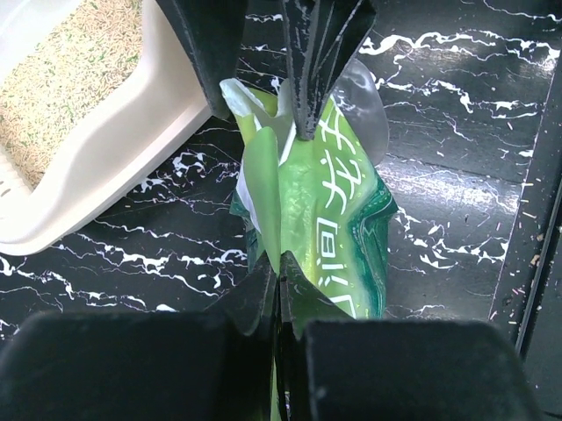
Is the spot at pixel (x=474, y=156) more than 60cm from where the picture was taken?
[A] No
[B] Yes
[A]
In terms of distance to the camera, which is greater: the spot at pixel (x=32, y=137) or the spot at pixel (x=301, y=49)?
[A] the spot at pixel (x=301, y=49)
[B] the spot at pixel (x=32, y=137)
[B]
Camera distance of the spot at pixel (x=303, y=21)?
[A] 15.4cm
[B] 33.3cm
[A]
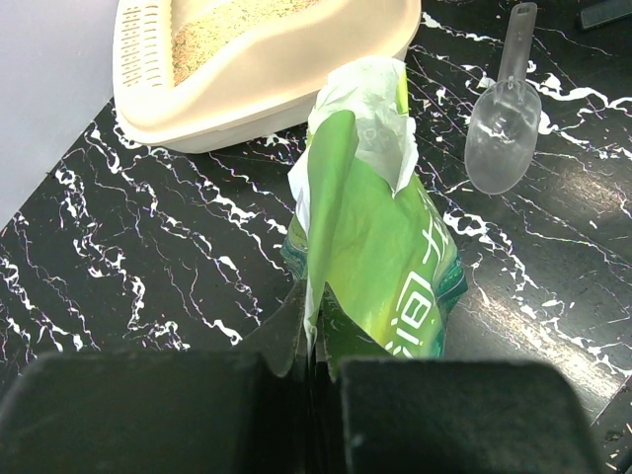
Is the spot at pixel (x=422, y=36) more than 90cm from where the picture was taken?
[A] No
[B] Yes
[A]
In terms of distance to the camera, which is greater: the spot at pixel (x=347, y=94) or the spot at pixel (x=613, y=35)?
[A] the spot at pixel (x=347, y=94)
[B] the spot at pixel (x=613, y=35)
[B]
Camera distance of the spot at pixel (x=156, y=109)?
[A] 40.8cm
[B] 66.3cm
[A]
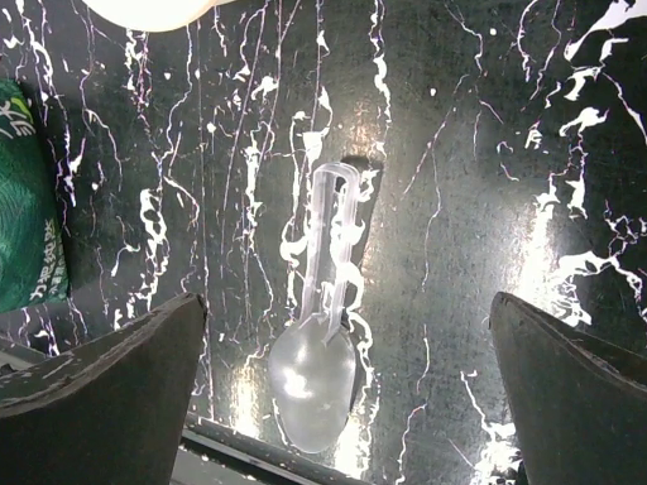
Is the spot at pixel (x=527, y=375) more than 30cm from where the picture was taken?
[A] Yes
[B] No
[B]
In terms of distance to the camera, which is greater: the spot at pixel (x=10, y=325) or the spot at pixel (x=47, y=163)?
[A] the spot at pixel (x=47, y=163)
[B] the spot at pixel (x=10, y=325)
[B]
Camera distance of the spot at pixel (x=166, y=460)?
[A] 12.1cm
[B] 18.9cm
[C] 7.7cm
[A]
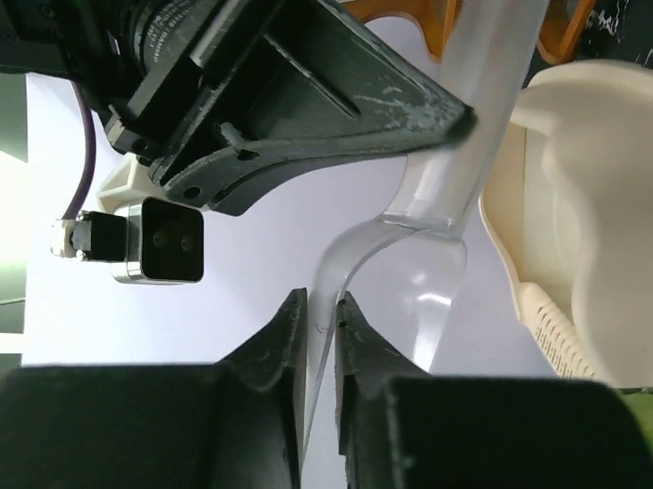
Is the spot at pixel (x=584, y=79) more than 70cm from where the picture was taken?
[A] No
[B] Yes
[A]
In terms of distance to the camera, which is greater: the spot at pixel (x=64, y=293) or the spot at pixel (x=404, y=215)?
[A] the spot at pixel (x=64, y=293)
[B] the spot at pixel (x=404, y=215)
[A]
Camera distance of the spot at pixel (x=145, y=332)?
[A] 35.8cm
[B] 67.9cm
[B]
